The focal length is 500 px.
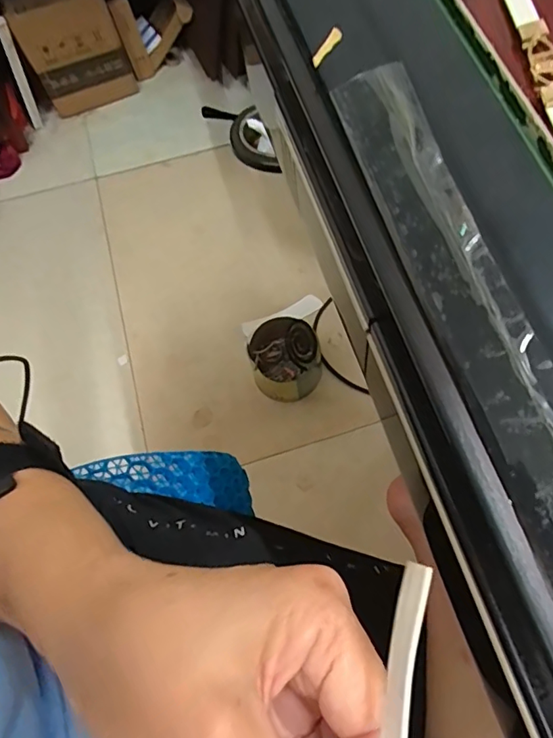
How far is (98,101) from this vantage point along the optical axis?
1.274 m

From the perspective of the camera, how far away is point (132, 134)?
1251 millimetres

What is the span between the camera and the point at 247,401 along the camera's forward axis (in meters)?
0.962

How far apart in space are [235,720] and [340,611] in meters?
0.042

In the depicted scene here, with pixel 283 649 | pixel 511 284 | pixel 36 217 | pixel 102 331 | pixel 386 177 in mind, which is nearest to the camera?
pixel 283 649

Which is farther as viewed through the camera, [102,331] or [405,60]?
[102,331]

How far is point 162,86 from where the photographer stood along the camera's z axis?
1288mm

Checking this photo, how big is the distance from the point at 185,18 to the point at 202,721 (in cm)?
143.9

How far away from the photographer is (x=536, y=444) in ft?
0.525

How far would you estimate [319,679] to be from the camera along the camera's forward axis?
0.148 metres

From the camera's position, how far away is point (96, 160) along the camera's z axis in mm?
1205

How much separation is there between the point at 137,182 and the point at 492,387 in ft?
3.984

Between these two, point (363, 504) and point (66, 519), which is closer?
point (66, 519)

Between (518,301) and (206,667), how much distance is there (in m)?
0.157

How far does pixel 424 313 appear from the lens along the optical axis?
190 mm

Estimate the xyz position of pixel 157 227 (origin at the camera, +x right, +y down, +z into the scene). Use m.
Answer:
(-0.266, -0.325, 1.185)

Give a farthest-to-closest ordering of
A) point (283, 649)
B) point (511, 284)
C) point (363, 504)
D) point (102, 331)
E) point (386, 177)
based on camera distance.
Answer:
1. point (102, 331)
2. point (363, 504)
3. point (386, 177)
4. point (511, 284)
5. point (283, 649)

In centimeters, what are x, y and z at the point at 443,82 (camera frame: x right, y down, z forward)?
(7.5, -12.7, 21.7)

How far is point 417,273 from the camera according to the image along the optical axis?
7.60 inches

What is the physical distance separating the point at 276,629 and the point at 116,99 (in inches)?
55.49

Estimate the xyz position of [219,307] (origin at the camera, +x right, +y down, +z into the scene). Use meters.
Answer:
(-0.111, -0.128, 1.057)

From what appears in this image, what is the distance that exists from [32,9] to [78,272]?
20.48 inches

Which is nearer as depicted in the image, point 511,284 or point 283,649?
point 283,649
